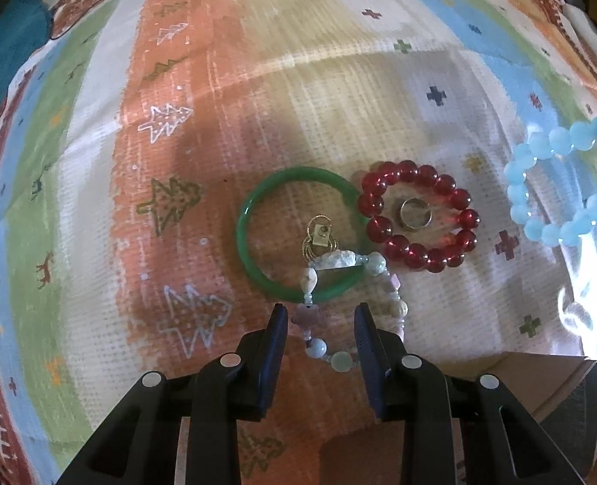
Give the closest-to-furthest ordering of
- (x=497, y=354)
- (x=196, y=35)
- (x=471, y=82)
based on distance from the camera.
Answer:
(x=497, y=354)
(x=471, y=82)
(x=196, y=35)

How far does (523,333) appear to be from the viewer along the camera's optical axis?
0.118m

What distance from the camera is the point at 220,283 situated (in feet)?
0.434

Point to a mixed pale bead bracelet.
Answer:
(350, 261)

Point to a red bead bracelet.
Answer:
(419, 216)

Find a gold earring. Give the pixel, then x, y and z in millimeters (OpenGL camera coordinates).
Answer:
[320,237], at (11, 2, -137)

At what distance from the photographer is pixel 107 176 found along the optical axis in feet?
0.480

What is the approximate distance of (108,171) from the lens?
0.482 feet

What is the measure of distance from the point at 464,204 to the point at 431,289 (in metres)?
0.056

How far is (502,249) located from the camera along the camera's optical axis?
13.1cm

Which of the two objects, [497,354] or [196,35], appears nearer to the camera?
[497,354]

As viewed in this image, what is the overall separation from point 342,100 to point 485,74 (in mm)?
149

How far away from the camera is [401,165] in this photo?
0.137m

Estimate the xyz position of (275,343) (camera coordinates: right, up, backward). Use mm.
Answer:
(-9, -36, -90)

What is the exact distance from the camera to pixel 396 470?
7.2 cm

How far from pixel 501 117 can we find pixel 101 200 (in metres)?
0.303

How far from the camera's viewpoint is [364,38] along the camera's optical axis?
164mm

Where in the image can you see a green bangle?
(241,231)

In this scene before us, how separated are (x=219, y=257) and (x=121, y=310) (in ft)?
0.231

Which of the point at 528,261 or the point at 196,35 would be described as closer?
the point at 528,261

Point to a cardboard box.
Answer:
[544,386]

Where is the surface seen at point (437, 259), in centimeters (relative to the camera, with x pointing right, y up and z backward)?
(7.4, -0.9, -12.7)
